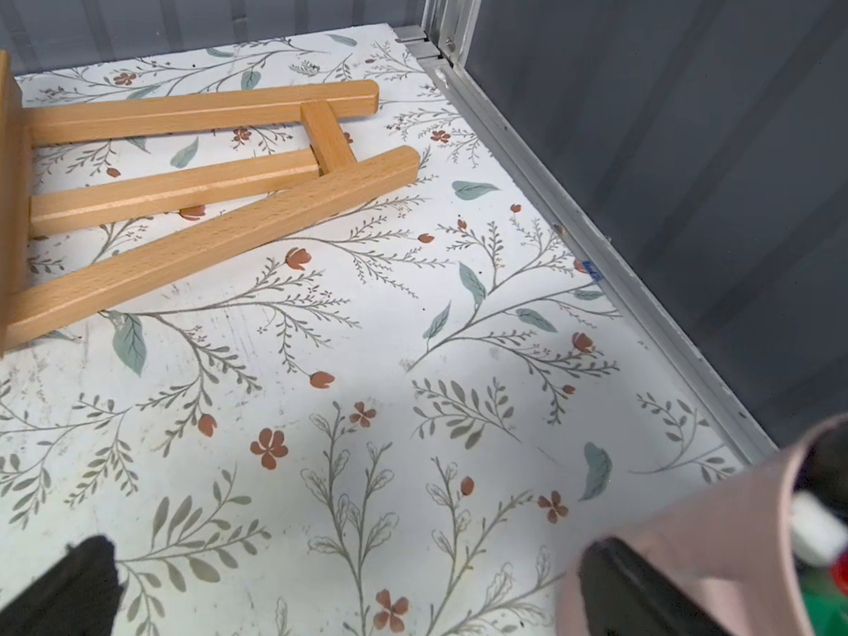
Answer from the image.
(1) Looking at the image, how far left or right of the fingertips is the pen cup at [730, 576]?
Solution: right 8.6 cm
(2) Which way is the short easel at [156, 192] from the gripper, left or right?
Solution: left
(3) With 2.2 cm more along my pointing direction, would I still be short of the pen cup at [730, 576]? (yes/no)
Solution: no
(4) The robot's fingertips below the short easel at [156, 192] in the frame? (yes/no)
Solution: yes
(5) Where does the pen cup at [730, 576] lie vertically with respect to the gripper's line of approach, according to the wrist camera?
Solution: down 1.7 cm
